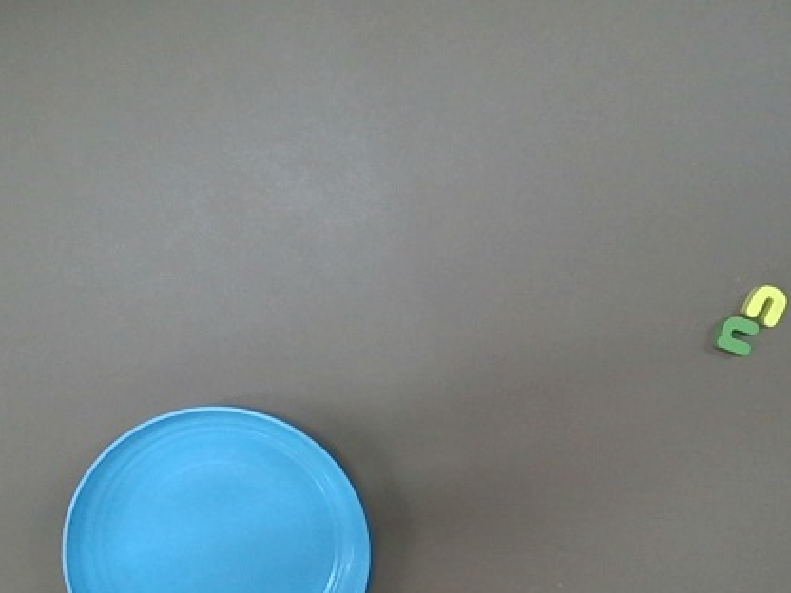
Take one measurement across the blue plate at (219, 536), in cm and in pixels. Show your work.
Real size: about 19.8 cm
Edge pixels: (63, 553), (369, 553)
Size in the image = 369 - 63 = 306 px
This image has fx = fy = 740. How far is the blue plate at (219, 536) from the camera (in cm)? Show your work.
Distance from the camera = focal length * real size / size in the image = 740 * 19.8 / 306 = 47.9 cm
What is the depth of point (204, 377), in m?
0.484
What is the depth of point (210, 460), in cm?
48.3
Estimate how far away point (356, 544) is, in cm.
48.3
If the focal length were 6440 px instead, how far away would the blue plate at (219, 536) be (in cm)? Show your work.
Distance from the camera = focal length * real size / size in the image = 6440 * 19.8 / 306 = 416.7 cm
